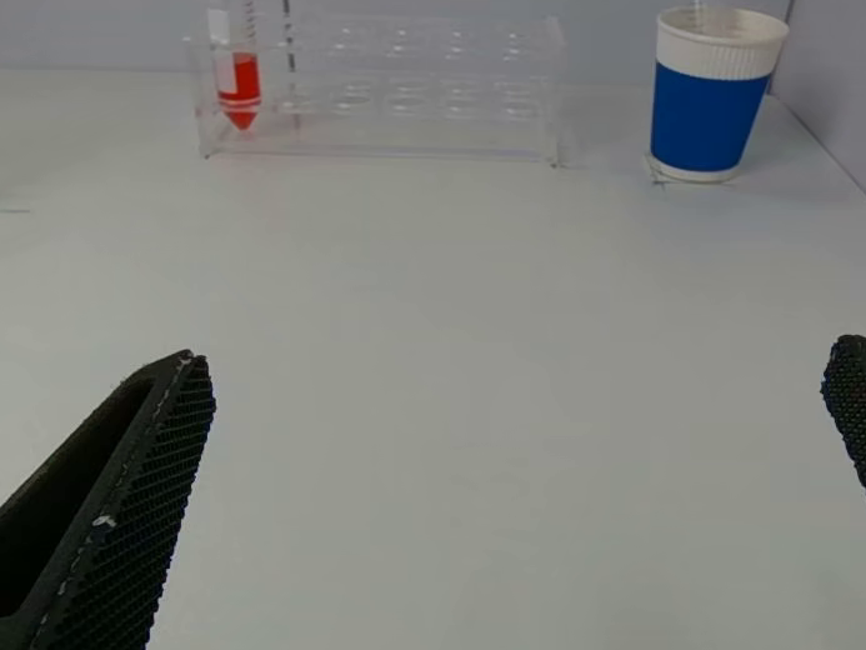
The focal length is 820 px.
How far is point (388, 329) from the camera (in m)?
0.385
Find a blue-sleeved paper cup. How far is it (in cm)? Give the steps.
Position in the image: (714, 69)
Edge pixels: (712, 182), (722, 33)
Apparent size = sqrt((722 - 712)^2 + (182 - 33)^2) = 149 px
Actual size ≈ 9.0 cm
Distance from the camera = focal length * actual size / apparent size = 820 * 9.0 / 149 = 49.5 cm
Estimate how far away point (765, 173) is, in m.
0.541
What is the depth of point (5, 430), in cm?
32.2
